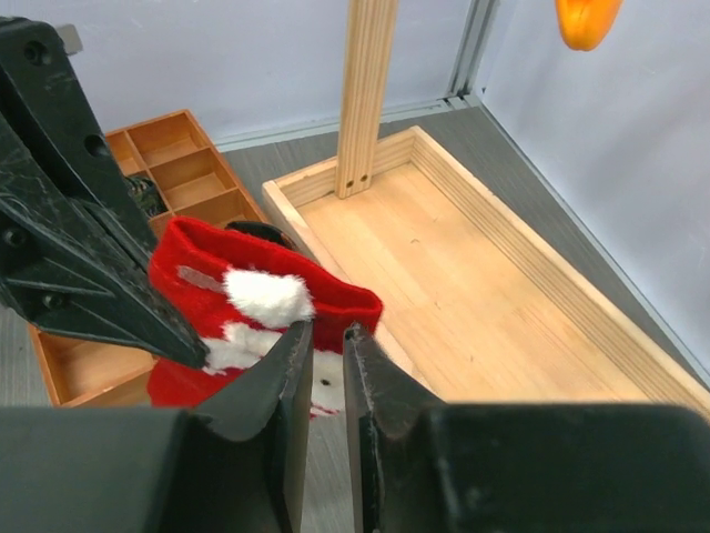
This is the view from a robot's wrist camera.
Comparing how far the spot at (402, 379) and the spot at (92, 220) are from the camera, the nearer is the spot at (402, 379).
Relative to the camera, the spot at (254, 295) sits at a depth of 0.145 m.
The spot at (396, 68) is at a depth of 0.776 m.
Seen from the camera, the spot at (23, 399) lies at a depth of 0.445 m.
In this image, the depth of the spot at (168, 177) is roughly 0.597 m.
From the spot at (23, 399) to the spot at (414, 234) it is 0.455 m.
The range from the camera to the spot at (414, 234) is 0.602 m.
Taking depth into account, the spot at (396, 68) and the spot at (92, 220) are 0.707 m apart.
